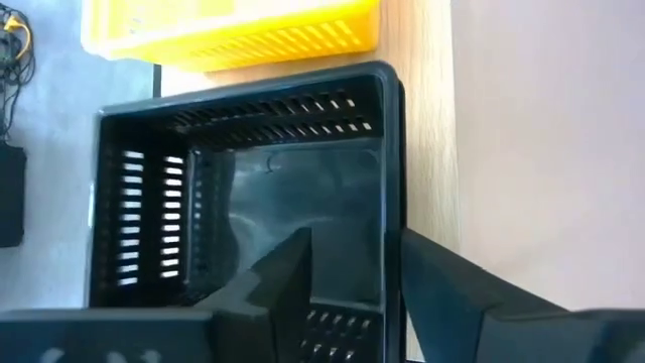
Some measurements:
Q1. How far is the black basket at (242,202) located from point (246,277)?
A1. ~13.4 cm

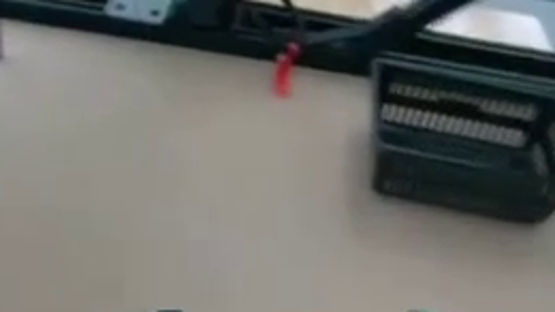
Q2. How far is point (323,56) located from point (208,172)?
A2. ~18.2 cm

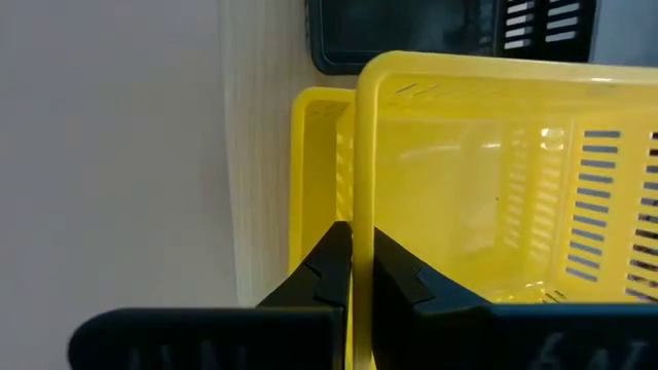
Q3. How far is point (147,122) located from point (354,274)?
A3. ~27.0 cm

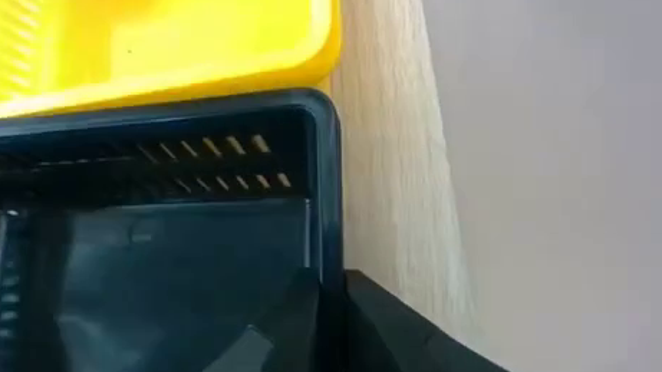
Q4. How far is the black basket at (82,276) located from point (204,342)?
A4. ~5.4 cm

